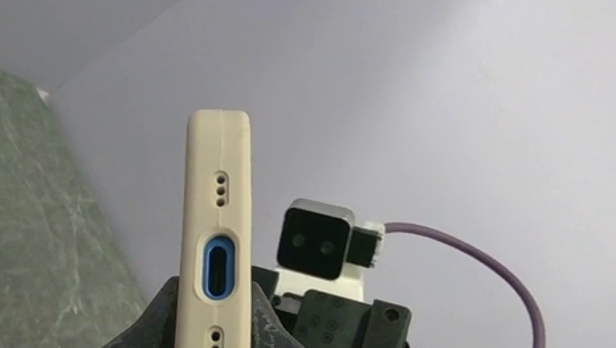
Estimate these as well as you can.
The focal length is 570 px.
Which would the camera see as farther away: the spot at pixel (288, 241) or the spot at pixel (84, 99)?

The spot at pixel (84, 99)

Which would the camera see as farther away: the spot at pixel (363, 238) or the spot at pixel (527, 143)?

The spot at pixel (527, 143)

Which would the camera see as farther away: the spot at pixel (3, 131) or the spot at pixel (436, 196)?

The spot at pixel (436, 196)

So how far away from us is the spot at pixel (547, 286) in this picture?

82.1 centimeters

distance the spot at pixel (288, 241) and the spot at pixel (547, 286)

59.3 centimeters

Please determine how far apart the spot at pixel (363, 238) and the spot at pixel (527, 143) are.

56.8 centimeters

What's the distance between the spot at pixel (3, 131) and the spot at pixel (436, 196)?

60.6 centimeters

